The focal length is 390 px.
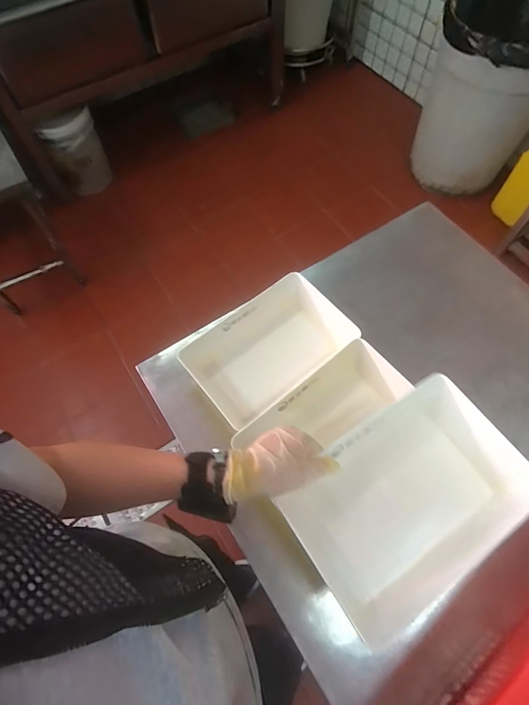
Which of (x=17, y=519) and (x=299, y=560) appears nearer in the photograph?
(x=17, y=519)

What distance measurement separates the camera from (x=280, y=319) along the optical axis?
0.80 m

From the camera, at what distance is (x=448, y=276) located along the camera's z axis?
853 mm

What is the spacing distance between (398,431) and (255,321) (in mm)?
360

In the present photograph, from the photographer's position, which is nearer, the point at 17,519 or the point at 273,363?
the point at 17,519

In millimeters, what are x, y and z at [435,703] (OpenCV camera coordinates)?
(240, 492, 553)

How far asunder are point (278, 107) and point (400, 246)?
2.09m

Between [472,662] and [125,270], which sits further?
[125,270]

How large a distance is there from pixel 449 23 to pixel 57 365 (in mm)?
2151

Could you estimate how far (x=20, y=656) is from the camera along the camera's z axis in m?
0.21

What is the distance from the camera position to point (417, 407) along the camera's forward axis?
0.54 metres

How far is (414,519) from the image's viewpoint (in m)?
0.51

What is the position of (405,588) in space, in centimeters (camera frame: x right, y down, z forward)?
(17.1, 28.4, 47.4)

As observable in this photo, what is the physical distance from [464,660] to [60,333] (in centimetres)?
185.1

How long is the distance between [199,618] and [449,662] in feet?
1.43

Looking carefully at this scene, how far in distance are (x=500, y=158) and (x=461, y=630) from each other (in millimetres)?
1936

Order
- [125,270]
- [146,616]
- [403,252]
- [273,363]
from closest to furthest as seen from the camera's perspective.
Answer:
[146,616] < [273,363] < [403,252] < [125,270]

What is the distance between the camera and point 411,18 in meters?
2.14

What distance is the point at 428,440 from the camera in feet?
1.75

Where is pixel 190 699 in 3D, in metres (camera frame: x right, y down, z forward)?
(-0.056, 0.263, 0.300)

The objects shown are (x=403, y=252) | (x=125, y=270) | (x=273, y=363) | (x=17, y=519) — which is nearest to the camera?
(x=17, y=519)

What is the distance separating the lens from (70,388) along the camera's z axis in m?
1.94

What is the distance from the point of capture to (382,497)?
529mm
